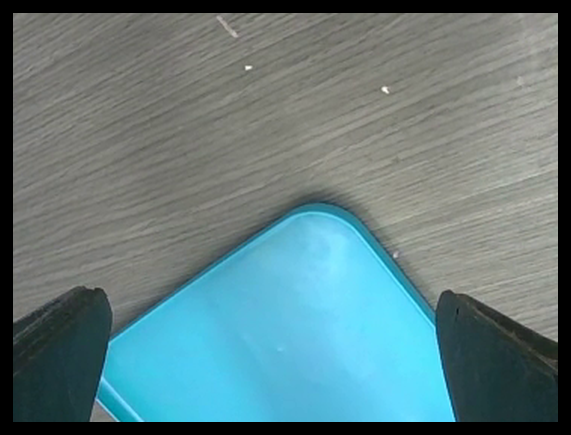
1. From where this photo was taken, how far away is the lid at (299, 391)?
30.3cm
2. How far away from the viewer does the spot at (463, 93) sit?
22.5cm
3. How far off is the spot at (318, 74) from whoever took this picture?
23.4cm
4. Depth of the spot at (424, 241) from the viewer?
25.4cm
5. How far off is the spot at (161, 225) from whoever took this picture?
28.1cm
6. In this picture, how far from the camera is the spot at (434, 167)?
23.9cm
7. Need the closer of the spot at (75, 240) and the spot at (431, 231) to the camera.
the spot at (431, 231)
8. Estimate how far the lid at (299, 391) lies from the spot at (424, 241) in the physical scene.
10.7cm
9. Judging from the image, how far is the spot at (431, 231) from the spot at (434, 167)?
2.8cm
